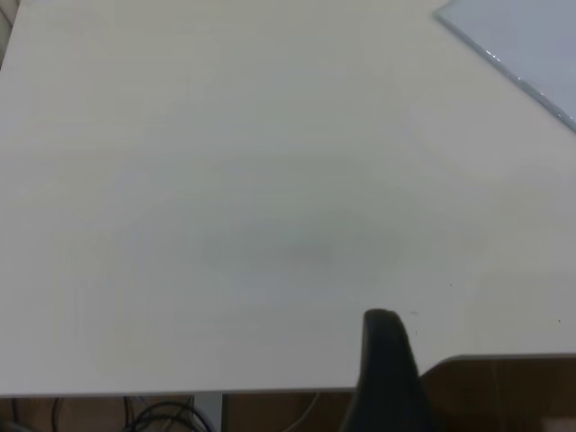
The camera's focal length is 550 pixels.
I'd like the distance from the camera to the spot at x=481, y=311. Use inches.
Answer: Maybe 19in.
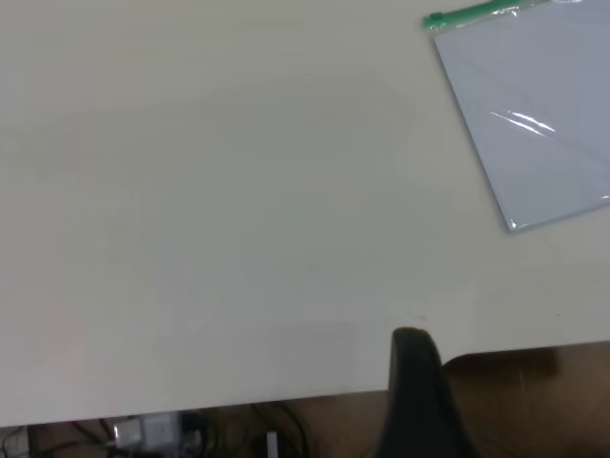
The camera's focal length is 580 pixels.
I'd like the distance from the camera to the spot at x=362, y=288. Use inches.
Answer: Maybe 21in.
